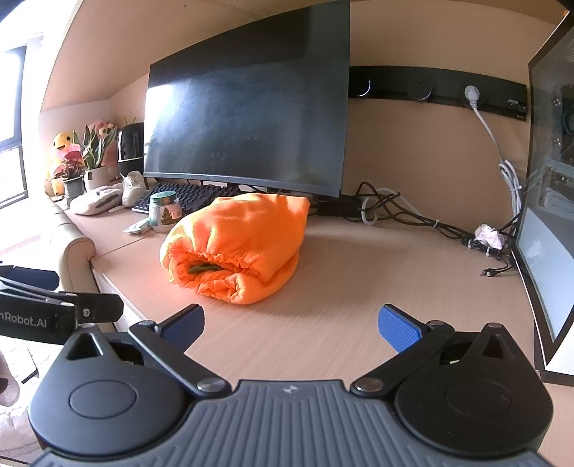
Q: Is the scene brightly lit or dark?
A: Brightly lit
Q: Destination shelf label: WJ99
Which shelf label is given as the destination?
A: WJ99
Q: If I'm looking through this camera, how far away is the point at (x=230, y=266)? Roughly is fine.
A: It's about 0.37 meters away.
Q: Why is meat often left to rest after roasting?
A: Resting lets the juices settle back through the meat so it stays moist when cut.
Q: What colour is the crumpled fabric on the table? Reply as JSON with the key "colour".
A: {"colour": "orange"}
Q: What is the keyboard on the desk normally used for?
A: Typing on a computer
